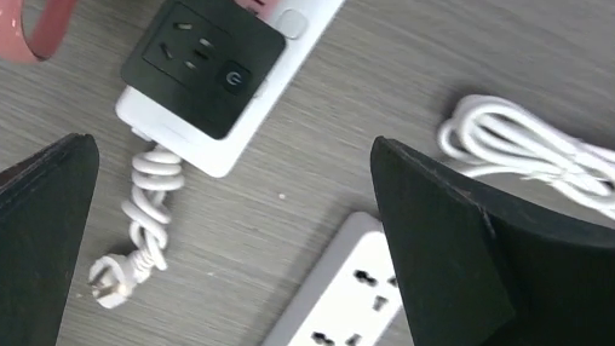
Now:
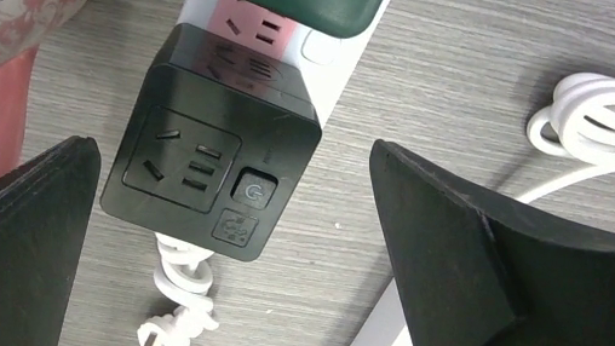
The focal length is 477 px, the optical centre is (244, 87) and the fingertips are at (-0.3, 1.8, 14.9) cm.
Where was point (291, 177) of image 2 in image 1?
[260, 72]
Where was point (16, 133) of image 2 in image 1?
[61, 30]
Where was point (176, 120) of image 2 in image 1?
[190, 16]
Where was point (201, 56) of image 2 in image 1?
out of view
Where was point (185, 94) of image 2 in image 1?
out of view
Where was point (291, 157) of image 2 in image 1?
[263, 57]
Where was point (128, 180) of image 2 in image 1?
[146, 56]
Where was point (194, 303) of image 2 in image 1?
[152, 230]
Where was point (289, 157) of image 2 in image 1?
[262, 57]
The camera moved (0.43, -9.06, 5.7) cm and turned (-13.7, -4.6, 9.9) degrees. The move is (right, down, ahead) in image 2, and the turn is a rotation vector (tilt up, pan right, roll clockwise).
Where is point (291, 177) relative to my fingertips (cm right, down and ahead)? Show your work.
Match in image 1: (260, 72)
Lens distortion: small
Corrected for the turn = (260, 72) rotated by (13.7, 4.6, -9.9) degrees = (287, -51)
Parallax in y = -51 - 177 = -228 px
Pixels from centre = -51 - 87 = -138 px
Depth = (focal length * move down - pixels from centre * move ahead) / parallax = (477 * (-9.06) - (-138) * 5.7) / (-228) = (-4321.62 - (-786.6)) / (-228) = -3535.02 / (-228) = 15.5 cm
Right of the camera = (x - centre x) * depth / focal length = (291 - 244) * 15.5 / 477 = 1.5 cm
Down from the camera = (y - centre y) * depth / focal length = (177 - 87) * 15.5 / 477 = 2.9 cm
Offset = (right, down, depth) - fingertips = (1.5, 2.9, 15.5) - (-0.3, 1.8, 14.9) = (1.8, 1.1, 0.6) cm
If I closed now, would that point be between the fingertips? maybe
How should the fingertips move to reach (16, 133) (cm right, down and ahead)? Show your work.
Match in image 1: (61, 30)
Lens distortion: small
Corrected for the turn = (61, 30) rotated by (13.7, 4.6, -9.9) degrees = (79, -57)
Parallax in y = -57 - 133 = -190 px
Pixels from centre = -57 - 87 = -144 px
Depth = (focal length * move down - pixels from centre * move ahead) / parallax = (477 * (-9.06) - (-144) * 5.7) / (-190) = (-4321.62 - (-820.8)) / (-190) = -3500.82 / (-190) = 18.4 cm
Right of the camera = (x - centre x) * depth / focal length = (16 - 244) * 18.4 / 477 = -8.8 cm
Down from the camera = (y - centre y) * depth / focal length = (133 - 87) * 18.4 / 477 = 1.8 cm
Offset = (right, down, depth) - fingertips = (-8.8, 1.8, 18.4) - (-0.3, 1.8, 14.9) = (-8.5, 0.0, 3.5) cm
If I closed now, would that point be between the fingertips? no
